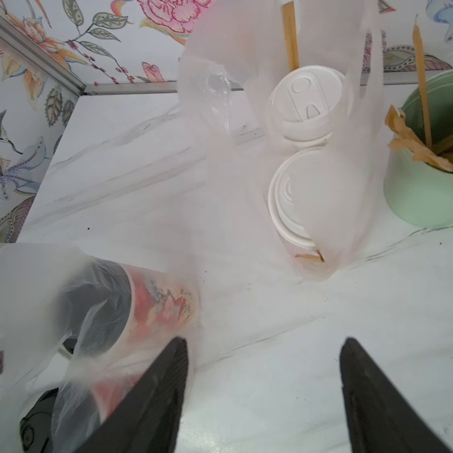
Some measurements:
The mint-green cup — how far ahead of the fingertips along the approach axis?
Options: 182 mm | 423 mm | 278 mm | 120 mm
182 mm
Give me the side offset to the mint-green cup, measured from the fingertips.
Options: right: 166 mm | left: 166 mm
right: 166 mm
